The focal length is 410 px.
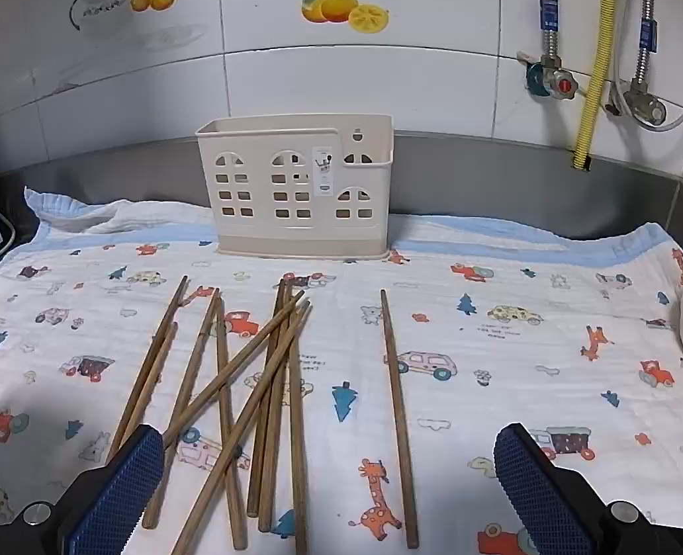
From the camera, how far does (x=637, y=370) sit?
0.28 m

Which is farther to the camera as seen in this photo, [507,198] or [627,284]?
[507,198]

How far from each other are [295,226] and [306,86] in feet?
0.61

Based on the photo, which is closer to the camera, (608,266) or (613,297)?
(613,297)

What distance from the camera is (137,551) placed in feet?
0.56

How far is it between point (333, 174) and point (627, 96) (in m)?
0.39

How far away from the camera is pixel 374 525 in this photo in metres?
0.20

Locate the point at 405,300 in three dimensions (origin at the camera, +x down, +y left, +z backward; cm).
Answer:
(2.1, -5.9, -37.2)

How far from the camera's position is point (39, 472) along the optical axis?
20.4 cm

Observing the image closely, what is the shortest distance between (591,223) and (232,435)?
517mm

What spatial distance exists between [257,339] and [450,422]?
159 millimetres

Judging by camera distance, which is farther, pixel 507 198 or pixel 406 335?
pixel 507 198

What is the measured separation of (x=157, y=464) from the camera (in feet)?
0.30

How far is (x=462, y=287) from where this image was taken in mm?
389

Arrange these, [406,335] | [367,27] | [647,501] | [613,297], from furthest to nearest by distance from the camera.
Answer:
[367,27], [613,297], [406,335], [647,501]

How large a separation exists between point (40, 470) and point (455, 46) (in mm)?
576

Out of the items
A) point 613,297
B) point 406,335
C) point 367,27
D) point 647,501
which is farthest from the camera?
point 367,27

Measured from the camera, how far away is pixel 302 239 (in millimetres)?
426

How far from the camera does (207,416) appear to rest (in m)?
0.26

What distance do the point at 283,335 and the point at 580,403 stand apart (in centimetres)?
24.3

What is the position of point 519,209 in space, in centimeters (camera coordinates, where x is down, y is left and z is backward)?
(-9.2, -23.2, -49.3)

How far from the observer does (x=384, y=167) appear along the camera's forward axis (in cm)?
37.9

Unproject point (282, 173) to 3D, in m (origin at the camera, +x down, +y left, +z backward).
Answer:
(-0.101, 0.056, -0.384)
